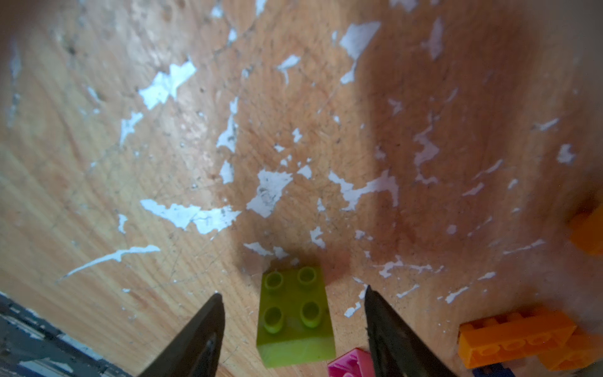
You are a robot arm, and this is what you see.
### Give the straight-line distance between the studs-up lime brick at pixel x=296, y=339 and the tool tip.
13 mm

